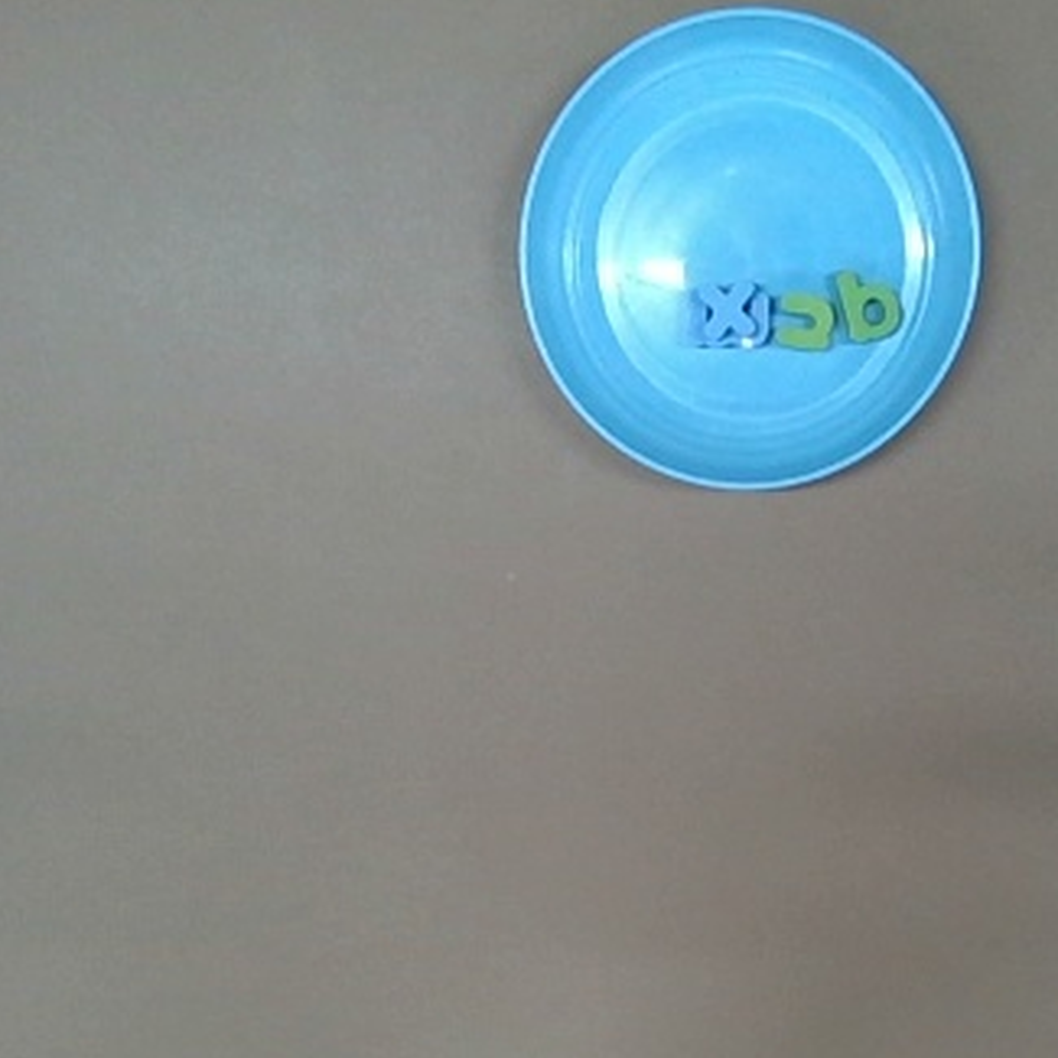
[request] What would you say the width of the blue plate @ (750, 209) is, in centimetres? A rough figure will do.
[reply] Roughly 20 centimetres
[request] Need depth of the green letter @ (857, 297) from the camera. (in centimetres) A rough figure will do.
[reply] Roughly 56 centimetres
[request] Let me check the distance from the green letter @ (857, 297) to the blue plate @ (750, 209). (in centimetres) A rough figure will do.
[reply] Roughly 6 centimetres
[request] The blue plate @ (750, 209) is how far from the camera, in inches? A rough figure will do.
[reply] Roughly 22 inches
